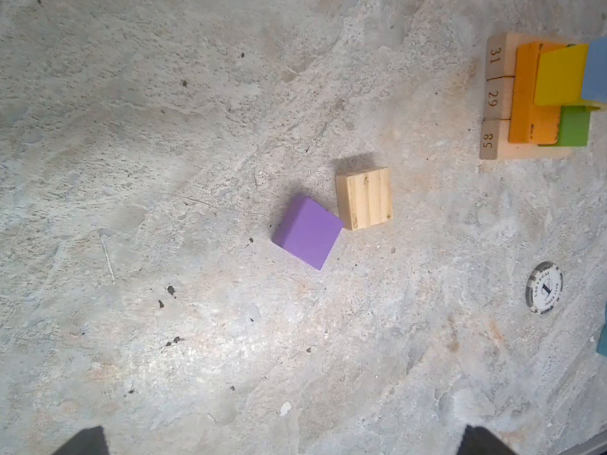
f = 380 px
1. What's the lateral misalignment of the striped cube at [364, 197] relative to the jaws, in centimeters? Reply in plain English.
The off-center distance of the striped cube at [364, 197] from the gripper centerline is 5.0cm right.
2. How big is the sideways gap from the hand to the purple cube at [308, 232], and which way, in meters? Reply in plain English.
The lateral shift required before the jaws line up with the purple cube at [308, 232] is 0.016m right.
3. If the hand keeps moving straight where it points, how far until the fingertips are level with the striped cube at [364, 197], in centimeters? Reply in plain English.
Ignoring sideways offset, the striped cube at [364, 197] is ahead of the fingertips along the approach axis by 14.5cm.
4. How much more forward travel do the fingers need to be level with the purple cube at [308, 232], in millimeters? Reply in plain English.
Measured along the approach axis, the fingertips are short of the purple cube at [308, 232] by 127mm.
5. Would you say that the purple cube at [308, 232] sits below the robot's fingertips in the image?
No.
